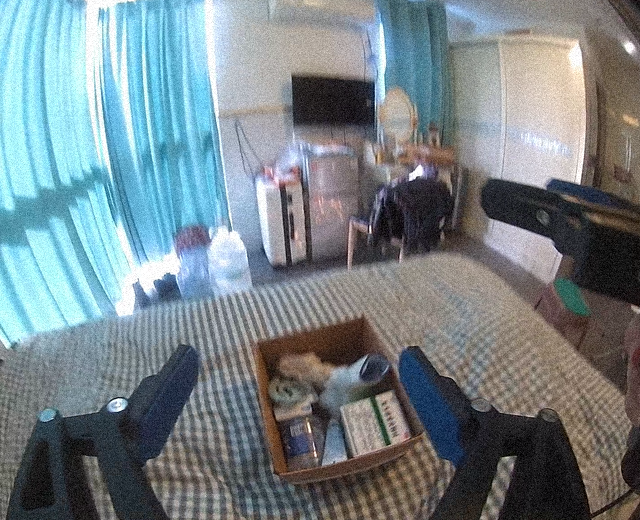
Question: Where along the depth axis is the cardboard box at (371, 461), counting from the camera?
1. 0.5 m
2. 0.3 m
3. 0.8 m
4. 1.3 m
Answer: 2

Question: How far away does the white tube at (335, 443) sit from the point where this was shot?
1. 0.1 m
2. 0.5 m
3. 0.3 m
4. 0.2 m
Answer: 3

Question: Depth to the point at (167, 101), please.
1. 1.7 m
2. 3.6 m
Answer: 1

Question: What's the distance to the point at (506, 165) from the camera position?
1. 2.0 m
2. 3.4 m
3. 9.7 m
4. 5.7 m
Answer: 1

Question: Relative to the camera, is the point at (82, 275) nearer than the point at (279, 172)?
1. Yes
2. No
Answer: 1

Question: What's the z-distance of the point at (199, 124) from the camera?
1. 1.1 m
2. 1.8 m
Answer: 2

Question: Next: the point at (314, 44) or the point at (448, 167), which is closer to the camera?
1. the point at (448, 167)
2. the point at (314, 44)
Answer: 2

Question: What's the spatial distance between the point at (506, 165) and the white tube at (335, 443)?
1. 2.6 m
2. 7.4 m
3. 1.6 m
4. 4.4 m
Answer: 1

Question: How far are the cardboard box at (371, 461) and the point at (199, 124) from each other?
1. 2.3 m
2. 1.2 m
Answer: 1

